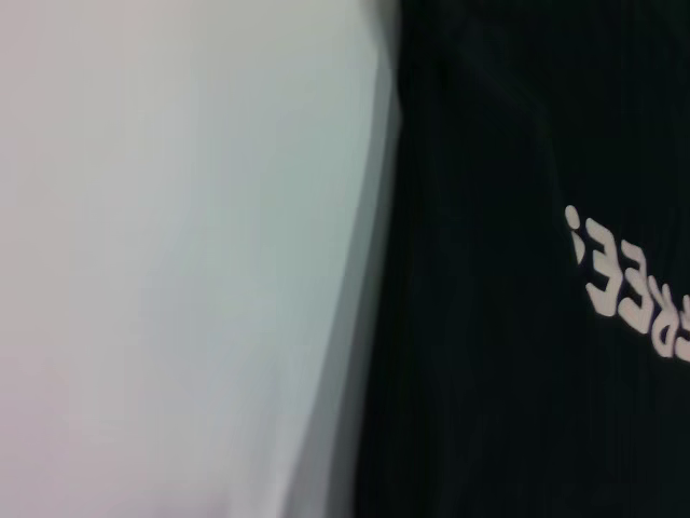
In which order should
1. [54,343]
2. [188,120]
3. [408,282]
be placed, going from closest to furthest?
1. [54,343]
2. [188,120]
3. [408,282]

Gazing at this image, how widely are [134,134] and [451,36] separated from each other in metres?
0.146

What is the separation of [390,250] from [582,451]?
150 mm

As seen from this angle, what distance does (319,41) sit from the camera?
25.0 cm

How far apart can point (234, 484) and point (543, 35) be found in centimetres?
29.5

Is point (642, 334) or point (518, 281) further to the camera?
point (642, 334)

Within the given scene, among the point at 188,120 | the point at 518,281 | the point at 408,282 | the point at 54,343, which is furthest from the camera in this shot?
the point at 518,281

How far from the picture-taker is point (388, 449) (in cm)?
23.5

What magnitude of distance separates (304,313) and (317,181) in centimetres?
4.9

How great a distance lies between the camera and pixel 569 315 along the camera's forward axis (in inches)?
12.78

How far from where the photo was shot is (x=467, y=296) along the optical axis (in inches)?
10.59

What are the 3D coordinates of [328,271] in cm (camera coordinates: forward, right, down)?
(23.2, -0.3, 0.3)

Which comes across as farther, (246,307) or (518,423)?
(518,423)

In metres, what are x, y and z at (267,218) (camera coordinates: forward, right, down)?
(0.218, -0.023, -0.015)

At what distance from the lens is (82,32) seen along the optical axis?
0.608 ft

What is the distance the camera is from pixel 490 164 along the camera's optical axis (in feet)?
0.932

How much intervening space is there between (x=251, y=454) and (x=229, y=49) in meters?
0.131

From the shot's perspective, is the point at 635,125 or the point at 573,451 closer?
the point at 573,451

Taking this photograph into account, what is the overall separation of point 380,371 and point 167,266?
0.091 meters

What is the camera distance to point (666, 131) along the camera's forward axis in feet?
1.537

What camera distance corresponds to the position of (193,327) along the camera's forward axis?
0.632 ft

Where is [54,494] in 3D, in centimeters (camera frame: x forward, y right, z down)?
(16.0, -6.8, 5.6)

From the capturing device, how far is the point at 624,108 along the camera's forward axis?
42.6 cm
